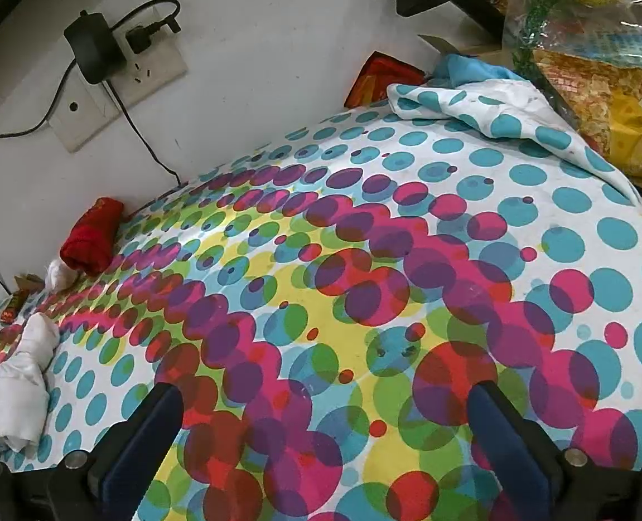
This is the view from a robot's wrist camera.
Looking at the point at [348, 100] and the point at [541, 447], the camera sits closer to the point at [541, 447].
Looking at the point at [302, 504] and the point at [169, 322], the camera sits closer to the point at [302, 504].
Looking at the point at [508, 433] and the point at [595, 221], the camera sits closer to the point at [508, 433].
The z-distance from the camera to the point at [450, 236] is 17 cm.
